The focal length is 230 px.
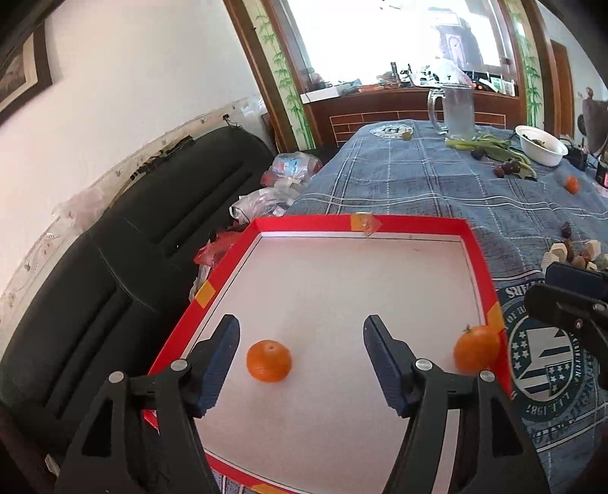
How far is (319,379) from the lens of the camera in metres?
0.146

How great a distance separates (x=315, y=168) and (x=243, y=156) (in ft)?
1.218

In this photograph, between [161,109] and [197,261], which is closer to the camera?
[197,261]

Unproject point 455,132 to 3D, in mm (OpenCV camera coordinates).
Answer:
(337, -273, 375)

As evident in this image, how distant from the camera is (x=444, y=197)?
0.271 metres

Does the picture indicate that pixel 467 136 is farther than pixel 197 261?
No

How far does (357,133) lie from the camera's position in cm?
56.4

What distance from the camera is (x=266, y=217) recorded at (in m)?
0.275

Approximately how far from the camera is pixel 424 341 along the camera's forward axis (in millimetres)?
146

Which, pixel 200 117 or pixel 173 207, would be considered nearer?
pixel 173 207

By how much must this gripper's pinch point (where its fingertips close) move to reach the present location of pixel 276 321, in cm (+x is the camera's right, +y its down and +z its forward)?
(-2.1, 2.0, 6.2)

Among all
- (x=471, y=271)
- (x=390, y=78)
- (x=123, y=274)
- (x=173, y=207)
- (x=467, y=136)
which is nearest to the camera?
(x=471, y=271)

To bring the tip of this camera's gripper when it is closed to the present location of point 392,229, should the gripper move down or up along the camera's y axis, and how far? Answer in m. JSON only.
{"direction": "up", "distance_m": 0.064}

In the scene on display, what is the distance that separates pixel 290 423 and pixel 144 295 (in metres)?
0.713

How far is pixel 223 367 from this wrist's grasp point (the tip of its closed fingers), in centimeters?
5.8

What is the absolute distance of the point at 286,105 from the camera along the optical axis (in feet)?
4.117

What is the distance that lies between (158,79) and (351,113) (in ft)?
3.345

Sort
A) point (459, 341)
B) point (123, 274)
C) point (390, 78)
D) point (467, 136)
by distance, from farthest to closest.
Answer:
point (390, 78)
point (123, 274)
point (467, 136)
point (459, 341)

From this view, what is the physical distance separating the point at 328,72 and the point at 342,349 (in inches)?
57.63

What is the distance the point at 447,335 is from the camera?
14.2 cm

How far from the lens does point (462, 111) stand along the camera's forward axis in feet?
1.095

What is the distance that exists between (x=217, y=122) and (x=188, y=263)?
0.913 meters

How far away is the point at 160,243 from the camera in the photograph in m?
0.721

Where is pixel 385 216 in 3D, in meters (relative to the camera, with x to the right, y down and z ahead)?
(0.087, -0.043, 0.231)

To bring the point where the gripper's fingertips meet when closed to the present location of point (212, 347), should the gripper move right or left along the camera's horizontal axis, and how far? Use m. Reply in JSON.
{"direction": "left", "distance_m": 0.035}

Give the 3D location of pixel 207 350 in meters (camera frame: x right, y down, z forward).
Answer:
(-0.036, 0.036, 0.080)

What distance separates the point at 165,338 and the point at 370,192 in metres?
0.725
